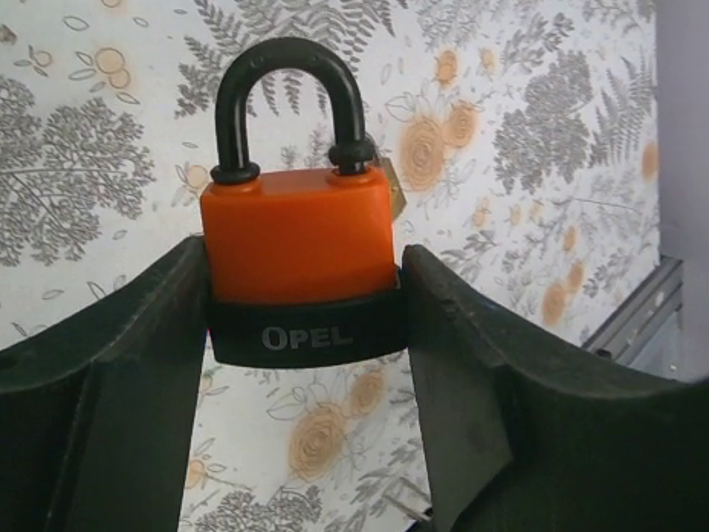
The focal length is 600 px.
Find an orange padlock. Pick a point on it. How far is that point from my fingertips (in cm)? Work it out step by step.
Where the fingertips would meet: at (306, 255), depth ≈ 14.9 cm
Orange padlock: at (298, 239), depth ≈ 12.8 cm
Ahead = object depth - fingertip depth = 12.8 - 14.9 = -2.1 cm
Right of the fingertips ≈ -0.1 cm
Down from the fingertips ≈ -0.6 cm
Straight-line distance = sqrt(ahead^2 + right^2 + down^2) = sqrt((-2.1)^2 + (-0.1)^2 + (-0.6)^2) = 2.2 cm
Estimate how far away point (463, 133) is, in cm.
38.3
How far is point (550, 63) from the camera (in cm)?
44.9
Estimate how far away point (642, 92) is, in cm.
57.3
